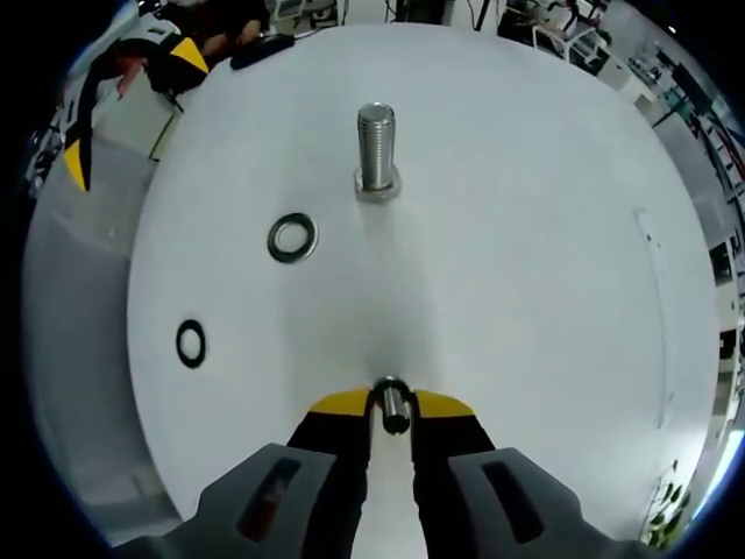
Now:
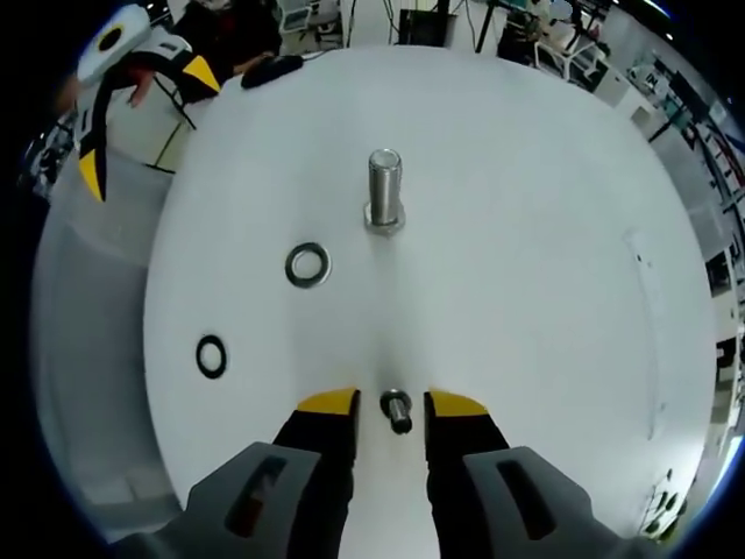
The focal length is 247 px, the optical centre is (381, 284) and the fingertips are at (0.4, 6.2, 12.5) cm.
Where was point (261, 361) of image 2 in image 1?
[243, 347]
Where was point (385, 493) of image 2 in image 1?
[383, 493]
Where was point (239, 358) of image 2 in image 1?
[219, 344]
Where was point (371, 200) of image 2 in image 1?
[362, 165]
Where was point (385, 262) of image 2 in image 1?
[379, 232]
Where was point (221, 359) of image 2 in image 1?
[200, 345]
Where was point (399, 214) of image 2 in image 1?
[395, 179]
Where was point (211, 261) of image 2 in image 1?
[192, 241]
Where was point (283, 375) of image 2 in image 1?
[267, 362]
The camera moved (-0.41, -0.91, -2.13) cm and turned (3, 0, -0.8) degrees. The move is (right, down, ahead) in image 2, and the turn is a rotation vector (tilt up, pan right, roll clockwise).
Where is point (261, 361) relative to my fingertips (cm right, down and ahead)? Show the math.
Same point in image 1: (243, 347)
Lens distortion: too large to triangulate
Depth by eye ≈ 15.9 cm
Right of the camera ≈ -8.7 cm
Down from the camera ≈ 5.6 cm
Offset = (right, down, depth) - fingertips = (-8.7, 5.6, 15.9) - (0.4, 6.2, 12.5) = (-9.1, -0.6, 3.4) cm
Between the fingers? no
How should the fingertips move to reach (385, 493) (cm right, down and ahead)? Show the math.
Same point in image 1: (383, 493)
Lens distortion: too large to triangulate
Depth by eye ≈ 13.3 cm
Right of the camera ≈ 0.3 cm
Down from the camera ≈ 15.3 cm
Offset = (right, down, depth) - fingertips = (0.3, 15.3, 13.3) - (0.4, 6.2, 12.5) = (-0.1, 9.1, 0.8) cm
Between the fingers? no
